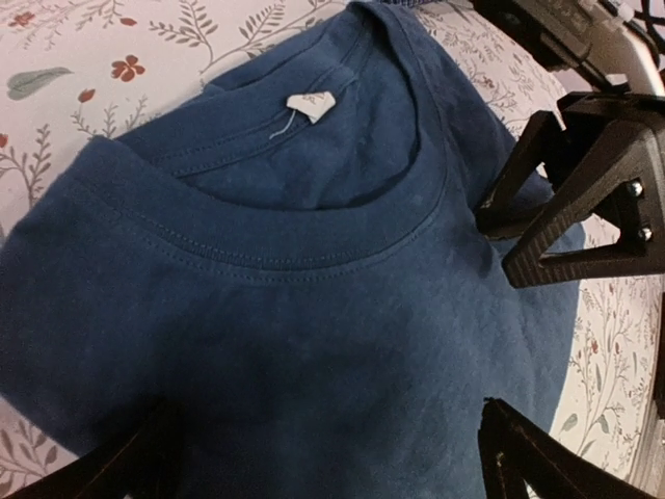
up or down, tool frame, gripper line to the navy cloth at x=298, y=285, how far
Reply in plain English. In the wrist camera image, the vertical offset of the navy cloth at x=298, y=285 from the gripper's pointing line is 0.024 m up.
Suppose you drive the end effector forward by 0.028 m. Would you still come up short of the navy cloth at x=298, y=285? yes
how much do we shift the wrist sideways to center the fingers on the navy cloth at x=298, y=285
Reply in plain English. The left/right displacement of the navy cloth at x=298, y=285 relative to the tool tip is 0.011 m left.
